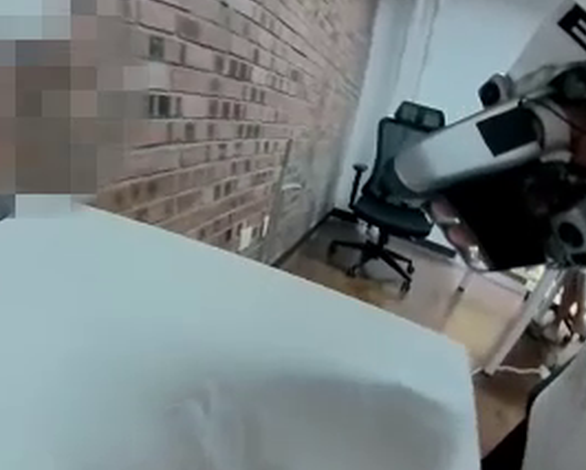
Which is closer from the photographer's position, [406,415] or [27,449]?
[27,449]

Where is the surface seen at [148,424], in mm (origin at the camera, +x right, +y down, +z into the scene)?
(-63, 84, 122)

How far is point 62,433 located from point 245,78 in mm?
1095

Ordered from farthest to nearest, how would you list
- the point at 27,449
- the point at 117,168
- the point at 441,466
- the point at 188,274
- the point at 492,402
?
the point at 492,402 > the point at 117,168 > the point at 188,274 > the point at 441,466 > the point at 27,449

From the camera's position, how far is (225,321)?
0.697 ft

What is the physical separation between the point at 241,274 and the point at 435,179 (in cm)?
16.6

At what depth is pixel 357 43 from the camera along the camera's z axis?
244.3 centimetres

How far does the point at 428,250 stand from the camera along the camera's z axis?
3296mm

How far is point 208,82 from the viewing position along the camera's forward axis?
2.795ft

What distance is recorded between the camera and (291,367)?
18.7cm

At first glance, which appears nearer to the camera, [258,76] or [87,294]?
[87,294]

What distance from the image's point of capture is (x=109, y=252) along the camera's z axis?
262 mm

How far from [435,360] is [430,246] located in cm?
329.4

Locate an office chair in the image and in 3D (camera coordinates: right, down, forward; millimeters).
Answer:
(388,197), at (683, -277, 2488)

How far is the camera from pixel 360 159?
3182 millimetres

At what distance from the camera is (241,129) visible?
1097 mm

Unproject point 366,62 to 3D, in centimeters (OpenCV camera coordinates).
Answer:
(65.5, -147.3, 291.3)

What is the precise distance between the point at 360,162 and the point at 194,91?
8.321 ft
